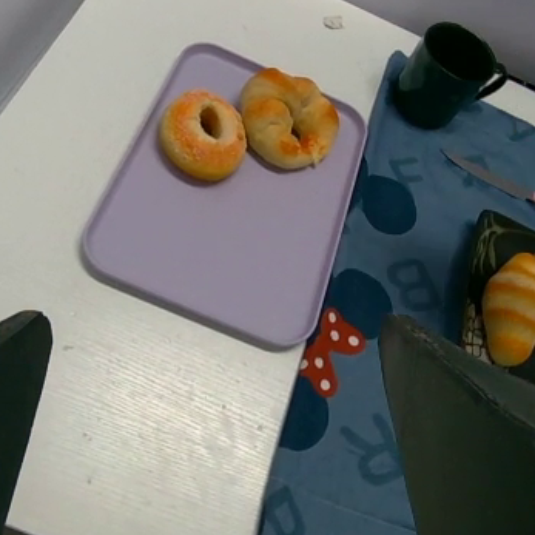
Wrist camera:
> If the photo were a map with north at the top, would the knife at (523, 190) be south of the black mug at (449, 76)?
Yes.
> Imagine a barrier running down the left edge of the frame. Which would be nearer to it sideways, the red bow at (335, 344) or the knife at (523, 190)?
The red bow.
> If the items were listed from top to bottom as they appear in the image, would the red bow at (335, 344) come after the twisted glazed roll at (290, 119)?
Yes.
> Which side edge of the image does the knife at (523, 190) fail to be nearer to than the twisted glazed roll at (290, 119), right or left?
Left.
> To push the long roll at (515, 309) closer to the red bow at (335, 344), which way in the camera image should the gripper shove it, right or left?
Left.
> Were the photo reflected across its horizontal midline, where would the long roll at (515, 309) end up, left or right?
Right.
